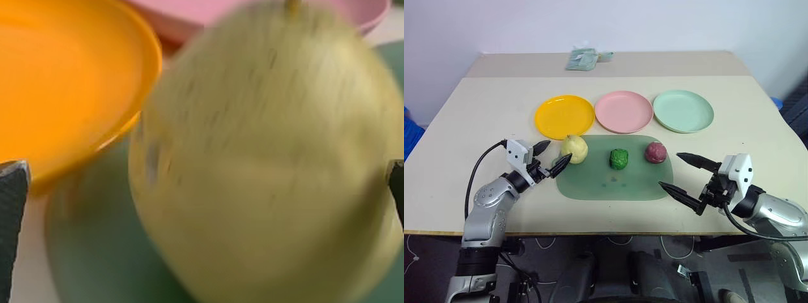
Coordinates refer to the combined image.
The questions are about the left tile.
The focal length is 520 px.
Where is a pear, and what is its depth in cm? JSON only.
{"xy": [275, 171], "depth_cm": 10.0}
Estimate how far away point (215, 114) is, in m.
0.11
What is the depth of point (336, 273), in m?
0.11
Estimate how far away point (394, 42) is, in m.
0.31
